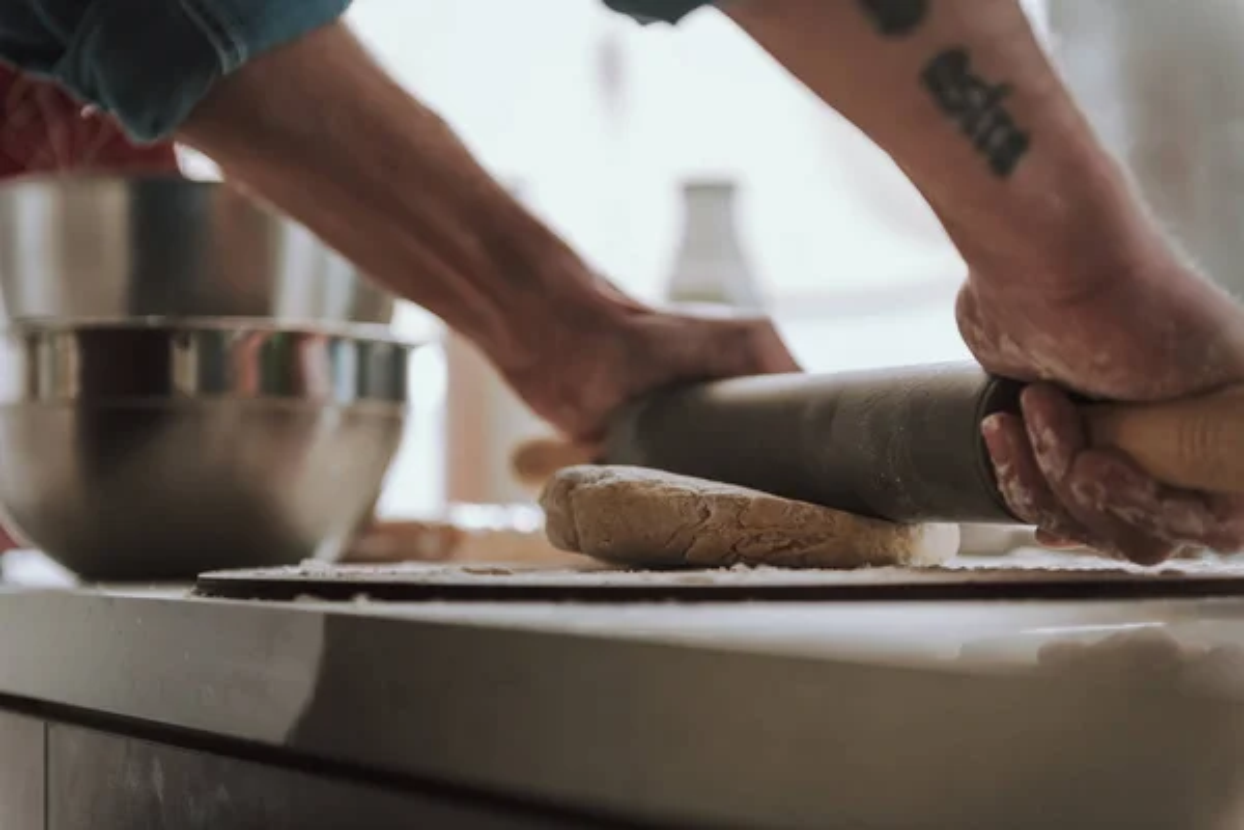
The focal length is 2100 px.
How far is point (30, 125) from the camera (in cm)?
181.4
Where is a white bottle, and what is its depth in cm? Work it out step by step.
Position in the image: (712, 252)
Opposite edges: (703, 179), (718, 306)
Size in pixels = √((718 − 703)² + (306 − 179)²) = 128 px
Actual size ≈ 11.1 cm
Depth = focal length × actual size / size in pixels = 2100 × 11.1 / 128 = 182.1 cm
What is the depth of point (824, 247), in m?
2.14
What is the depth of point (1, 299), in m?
1.46
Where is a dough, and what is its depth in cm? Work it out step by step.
Position in the image: (718, 523)
Opposite edges: (540, 503), (954, 548)
Size in pixels = √((954 − 540)² + (548 − 503)²) = 416 px
Actual size ≈ 19.7 cm
Depth = focal length × actual size / size in pixels = 2100 × 19.7 / 416 = 99.4 cm
